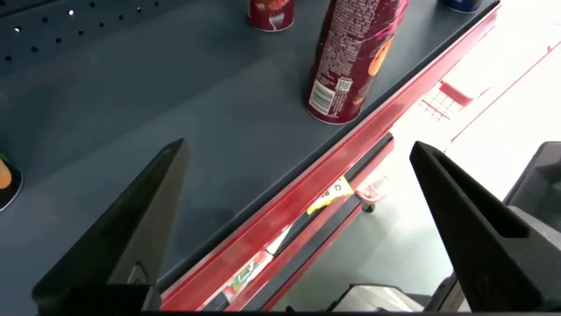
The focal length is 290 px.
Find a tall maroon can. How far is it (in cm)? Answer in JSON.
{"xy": [361, 21], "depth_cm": 21.8}
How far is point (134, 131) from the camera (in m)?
0.272
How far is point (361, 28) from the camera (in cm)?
22.2
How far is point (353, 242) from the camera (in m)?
1.172
